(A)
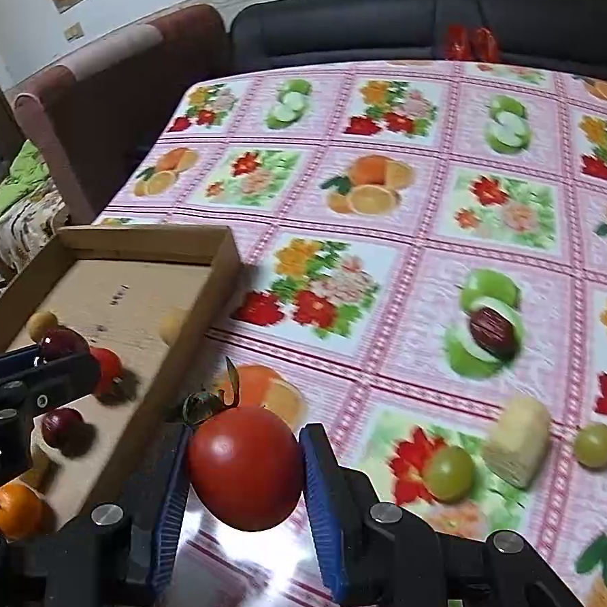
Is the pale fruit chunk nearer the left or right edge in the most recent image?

right

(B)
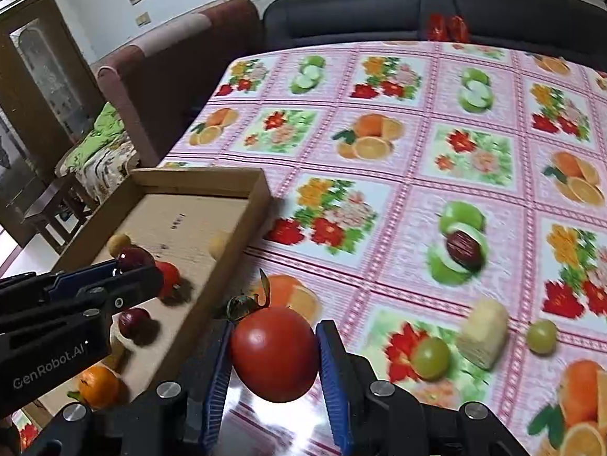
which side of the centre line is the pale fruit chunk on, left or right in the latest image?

right

